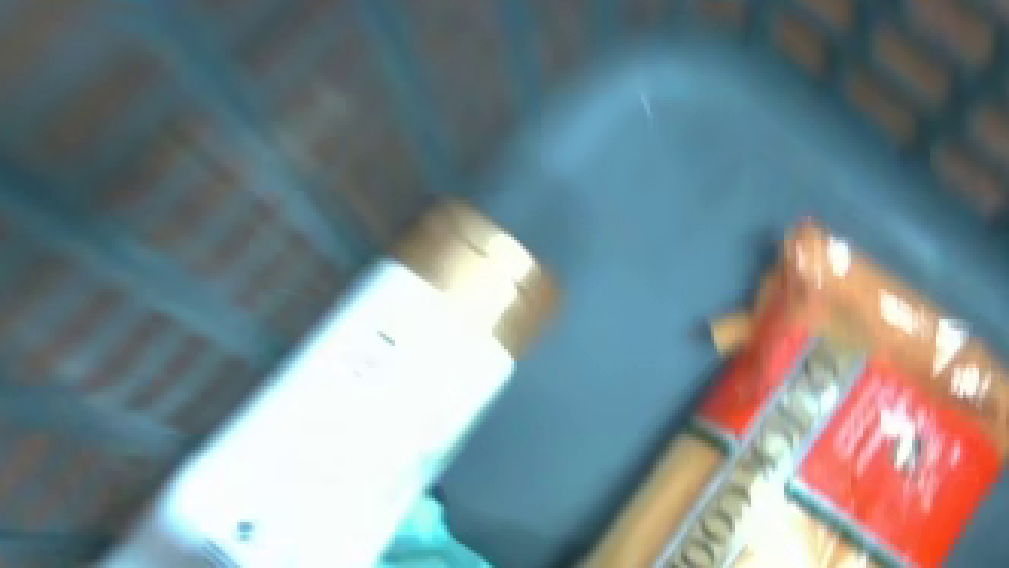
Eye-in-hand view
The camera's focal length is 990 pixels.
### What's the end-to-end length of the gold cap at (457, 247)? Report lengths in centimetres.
5

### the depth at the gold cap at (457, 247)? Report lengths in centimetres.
30

